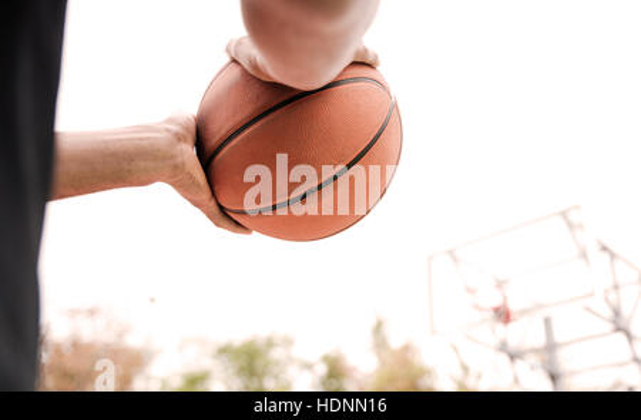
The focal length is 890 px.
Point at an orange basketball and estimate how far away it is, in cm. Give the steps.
Pixel: (298, 150)
Edges: (198, 151), (399, 148)
Apparent size = √((399 - 198)² + (151 - 148)²) = 201 px
Real size ≈ 24.0 cm
Distance = focal length · real size / apparent size = 890 · 24.0 / 201 = 106.3 cm
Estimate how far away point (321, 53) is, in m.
0.688
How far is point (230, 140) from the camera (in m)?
1.050
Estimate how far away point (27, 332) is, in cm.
60.5
